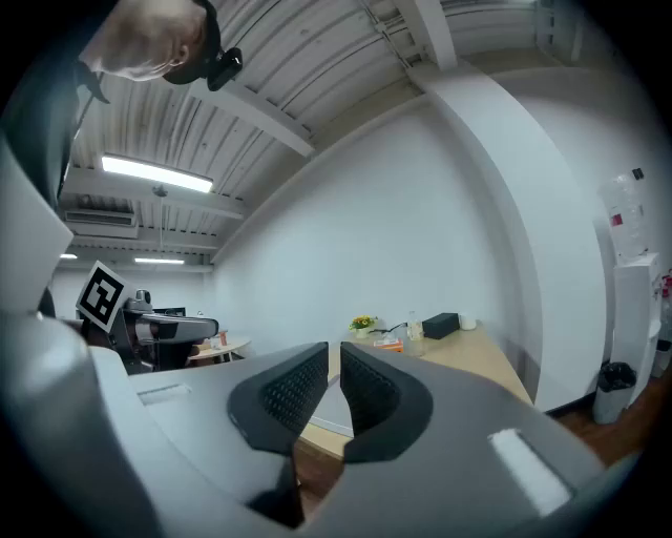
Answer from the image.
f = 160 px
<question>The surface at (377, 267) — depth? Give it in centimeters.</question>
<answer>124.0 cm</answer>
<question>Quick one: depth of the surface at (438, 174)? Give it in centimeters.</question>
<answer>96.0 cm</answer>
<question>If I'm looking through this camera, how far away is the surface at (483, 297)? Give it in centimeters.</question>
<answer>80.0 cm</answer>
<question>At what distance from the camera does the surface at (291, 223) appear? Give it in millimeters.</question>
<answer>1848 mm</answer>
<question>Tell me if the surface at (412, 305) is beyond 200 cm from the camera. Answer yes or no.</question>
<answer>no</answer>
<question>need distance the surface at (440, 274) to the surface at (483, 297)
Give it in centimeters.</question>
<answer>33.0 cm</answer>
